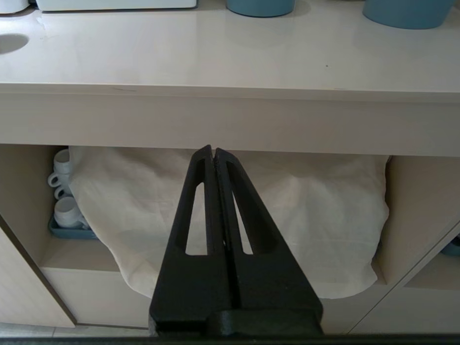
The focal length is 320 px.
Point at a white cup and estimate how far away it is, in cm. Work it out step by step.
Position in the image: (68, 216)
Edge pixels: (59, 200), (74, 227)
Span in the image = sqrt((74 - 59)^2 + (227 - 200)^2) = 31 px
Actual span: about 7.6 cm
Distance = focal length * actual span / span in the image = 320 * 7.6 / 31 = 78.5 cm
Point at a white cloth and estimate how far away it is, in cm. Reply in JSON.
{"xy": [320, 189], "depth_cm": 65.4}
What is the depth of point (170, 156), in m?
0.701
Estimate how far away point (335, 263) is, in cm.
71.5
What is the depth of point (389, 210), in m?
0.705
